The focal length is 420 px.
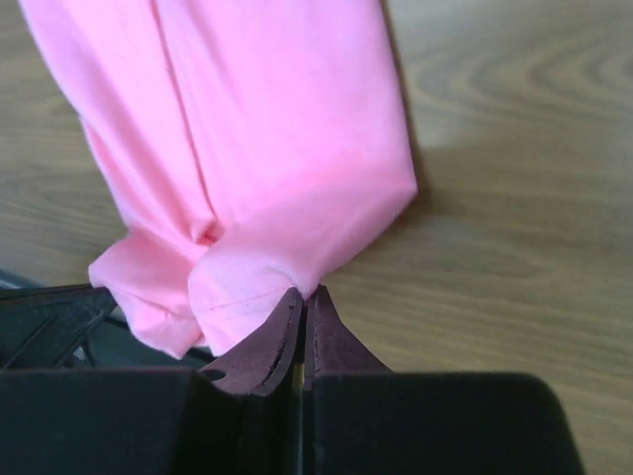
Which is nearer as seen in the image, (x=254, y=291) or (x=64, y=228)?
(x=254, y=291)

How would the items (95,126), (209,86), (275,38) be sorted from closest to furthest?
1. (275,38)
2. (209,86)
3. (95,126)

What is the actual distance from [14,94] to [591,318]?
405 mm

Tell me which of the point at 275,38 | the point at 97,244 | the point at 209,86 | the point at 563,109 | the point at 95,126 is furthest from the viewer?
the point at 97,244

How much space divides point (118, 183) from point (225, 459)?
0.845 feet

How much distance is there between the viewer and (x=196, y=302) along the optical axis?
0.203m

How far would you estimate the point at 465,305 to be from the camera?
188 mm

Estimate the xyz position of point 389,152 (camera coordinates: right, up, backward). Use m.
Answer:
(0.030, 0.035, -0.171)

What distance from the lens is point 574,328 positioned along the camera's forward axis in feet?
0.541

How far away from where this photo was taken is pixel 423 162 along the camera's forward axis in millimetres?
169

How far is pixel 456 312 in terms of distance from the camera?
193 millimetres

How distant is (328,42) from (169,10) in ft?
0.289

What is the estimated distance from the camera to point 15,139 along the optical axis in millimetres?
358

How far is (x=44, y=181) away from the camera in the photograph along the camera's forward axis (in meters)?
0.364

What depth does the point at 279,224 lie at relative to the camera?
8.08 inches

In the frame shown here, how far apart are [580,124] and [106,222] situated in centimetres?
32.6

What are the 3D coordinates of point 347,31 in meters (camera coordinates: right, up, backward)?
(0.012, 0.079, -0.159)

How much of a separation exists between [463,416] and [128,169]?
0.259 metres

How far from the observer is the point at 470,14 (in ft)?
0.450

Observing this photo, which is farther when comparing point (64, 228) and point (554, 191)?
point (64, 228)

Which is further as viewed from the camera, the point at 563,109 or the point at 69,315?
the point at 69,315

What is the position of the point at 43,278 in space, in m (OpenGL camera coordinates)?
(-0.311, -0.046, -0.475)

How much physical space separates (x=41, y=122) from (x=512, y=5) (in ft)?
1.097
